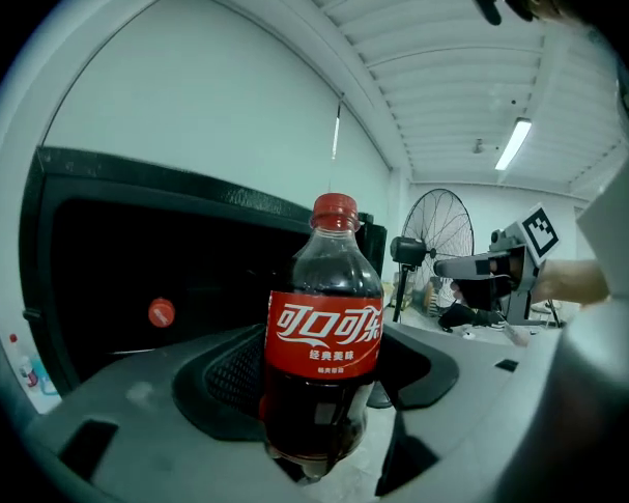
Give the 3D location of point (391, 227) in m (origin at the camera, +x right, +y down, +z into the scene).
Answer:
(1.315, -0.407, 2.501)

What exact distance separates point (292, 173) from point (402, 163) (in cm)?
245.9

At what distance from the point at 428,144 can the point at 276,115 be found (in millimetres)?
2490

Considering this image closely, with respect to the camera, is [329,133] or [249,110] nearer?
[249,110]

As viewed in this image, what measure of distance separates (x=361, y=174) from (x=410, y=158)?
5.464 ft

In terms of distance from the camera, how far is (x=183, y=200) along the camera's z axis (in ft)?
0.297

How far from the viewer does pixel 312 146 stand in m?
1.024

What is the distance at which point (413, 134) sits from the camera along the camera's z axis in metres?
1.751

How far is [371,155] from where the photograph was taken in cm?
181.7

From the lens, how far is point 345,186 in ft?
4.671

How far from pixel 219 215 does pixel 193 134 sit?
75.0 centimetres

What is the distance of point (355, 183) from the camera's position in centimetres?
157.1

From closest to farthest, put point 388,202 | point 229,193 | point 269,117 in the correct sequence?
point 229,193 < point 269,117 < point 388,202

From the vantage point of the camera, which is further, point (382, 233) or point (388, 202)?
point (388, 202)

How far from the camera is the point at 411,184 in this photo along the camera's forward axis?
116.40 inches

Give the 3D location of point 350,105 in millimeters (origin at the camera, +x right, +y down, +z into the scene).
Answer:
(384, -1556, 1266)

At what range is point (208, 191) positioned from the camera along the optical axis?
0.335 feet

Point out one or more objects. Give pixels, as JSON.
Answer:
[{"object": "dark open fridge", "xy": [170, 285]}, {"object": "bottle", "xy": [324, 383]}]
